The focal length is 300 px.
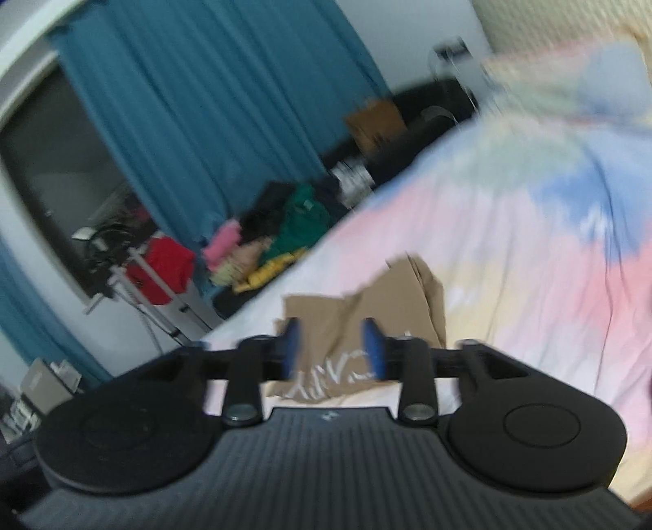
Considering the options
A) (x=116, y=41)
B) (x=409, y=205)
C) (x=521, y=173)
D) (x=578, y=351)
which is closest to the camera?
(x=578, y=351)

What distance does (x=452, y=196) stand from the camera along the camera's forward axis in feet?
1.922

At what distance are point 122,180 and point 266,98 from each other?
1.002 m

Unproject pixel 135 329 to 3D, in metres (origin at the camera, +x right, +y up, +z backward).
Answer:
(-1.231, -0.479, -1.579)

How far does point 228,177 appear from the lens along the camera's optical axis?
1.589 meters

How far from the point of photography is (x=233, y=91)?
145.4cm

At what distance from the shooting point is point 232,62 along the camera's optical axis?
1406mm

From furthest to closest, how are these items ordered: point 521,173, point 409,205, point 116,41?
point 116,41 → point 409,205 → point 521,173

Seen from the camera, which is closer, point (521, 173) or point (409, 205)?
point (521, 173)

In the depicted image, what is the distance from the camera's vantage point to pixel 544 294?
31.0 centimetres

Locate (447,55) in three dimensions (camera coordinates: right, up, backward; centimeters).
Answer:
(56.6, 96.7, -116.9)

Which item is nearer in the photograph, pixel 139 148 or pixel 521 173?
pixel 521 173

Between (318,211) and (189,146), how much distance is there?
2.780 ft

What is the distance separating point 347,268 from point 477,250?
0.842 feet

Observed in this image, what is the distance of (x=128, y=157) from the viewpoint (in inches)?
51.35

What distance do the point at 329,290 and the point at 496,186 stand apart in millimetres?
391

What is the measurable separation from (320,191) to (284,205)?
19.7 centimetres

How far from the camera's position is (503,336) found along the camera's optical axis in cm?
31.0

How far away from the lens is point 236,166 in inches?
62.76

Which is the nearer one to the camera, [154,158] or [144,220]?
[154,158]

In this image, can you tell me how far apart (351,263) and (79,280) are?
6.214ft

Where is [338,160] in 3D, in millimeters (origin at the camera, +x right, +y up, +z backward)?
(45, 549, -1736)

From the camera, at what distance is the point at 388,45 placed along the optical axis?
4.830 feet
